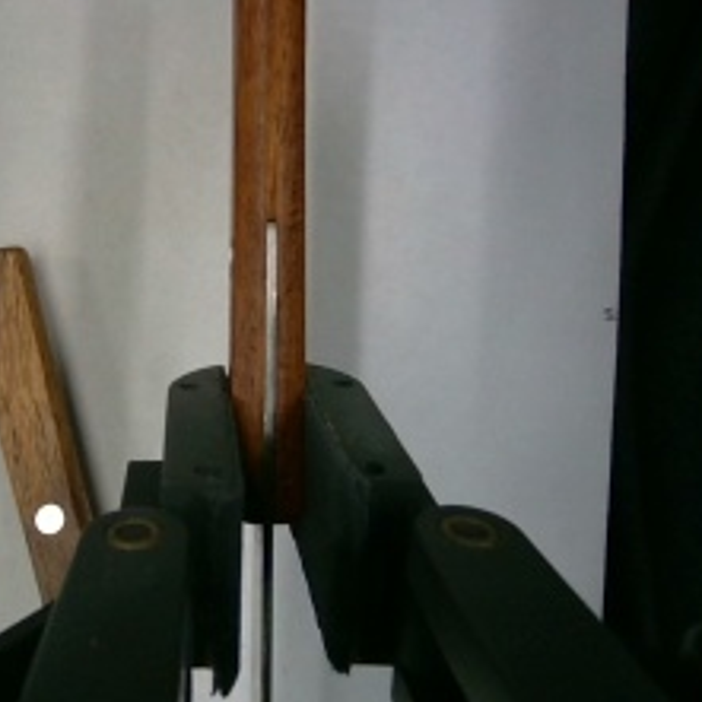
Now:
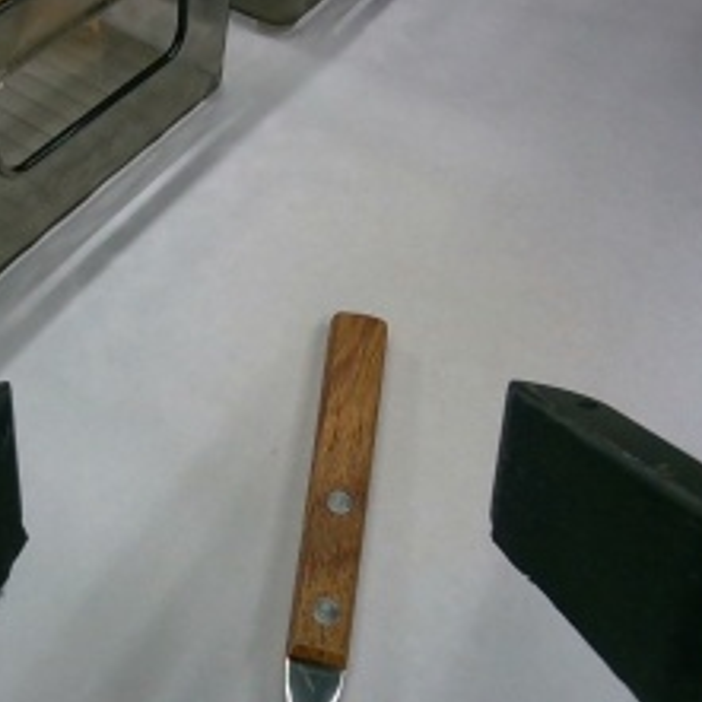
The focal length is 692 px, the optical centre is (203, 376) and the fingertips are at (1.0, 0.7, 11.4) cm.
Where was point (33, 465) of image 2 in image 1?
out of view
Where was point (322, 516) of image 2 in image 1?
[37, 541]
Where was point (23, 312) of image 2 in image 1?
out of view
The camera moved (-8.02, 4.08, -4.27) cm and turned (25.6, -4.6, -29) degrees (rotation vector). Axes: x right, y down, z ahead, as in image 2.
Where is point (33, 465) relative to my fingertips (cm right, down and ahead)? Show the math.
Same point in image 1: out of view, so can't triangulate
Estimated depth: about 18.0 cm
Right of the camera = (x - centre x) * depth / focal length = (33 - 203) * 18.0 / 692 = -4.4 cm
Down from the camera = (y - centre y) * depth / focal length = (465 - 376) * 18.0 / 692 = 2.3 cm
From the fingertips = (right, down, depth) - fingertips = (-4.4, 2.3, 18.0) - (1.0, 0.7, 11.4) = (-5.4, 1.6, 6.6) cm
Would closing now pinch that exact spot? no
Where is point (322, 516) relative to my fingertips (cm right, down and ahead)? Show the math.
Same point in image 1: (37, 541)
Lens distortion: small
Without the rotation = (37, 541) rotated by (-25.6, 4.6, 29) degrees = (-90, 791)
Disparity in x = -90 - 322 = -412 px
Pixels from centre = -90 - 203 = -293 px
Depth = (focal length * move right - pixels from centre * move ahead) / disparity = (692 * (-8.02) - (-293) * (-4.27)) / (-412) = (-5549.84 - 1251.11) / (-412) = -6800.95 / (-412) = 16.5 cm
Right of the camera = (x - centre x) * depth / focal length = (322 - 203) * 16.5 / 692 = 2.8 cm
Down from the camera = (y - centre y) * depth / focal length = (516 - 376) * 16.5 / 692 = 3.3 cm
From the fingertips = (right, down, depth) - fingertips = (2.8, 3.3, 16.5) - (1.0, 0.7, 11.4) = (1.8, 2.6, 5.1) cm
Would closing now pinch that exact spot? no
